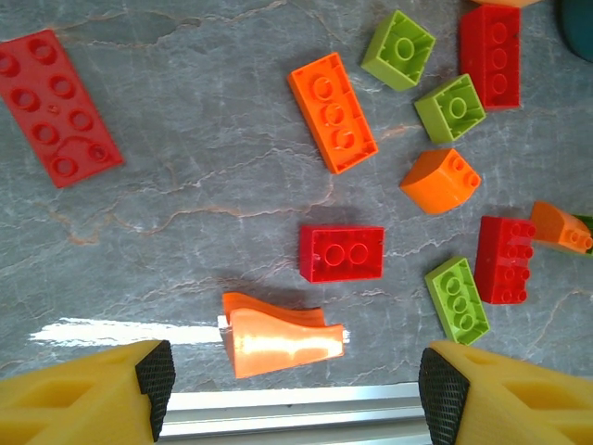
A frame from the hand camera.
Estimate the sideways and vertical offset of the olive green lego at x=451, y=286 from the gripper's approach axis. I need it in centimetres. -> 11.3 right / 8.5 down
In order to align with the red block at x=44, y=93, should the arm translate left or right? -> left
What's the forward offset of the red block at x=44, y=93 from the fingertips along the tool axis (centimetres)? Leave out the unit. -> 10.0
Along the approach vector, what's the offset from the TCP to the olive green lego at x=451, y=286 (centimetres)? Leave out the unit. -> 15.1
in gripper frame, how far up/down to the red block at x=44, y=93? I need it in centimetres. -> 5.4 up
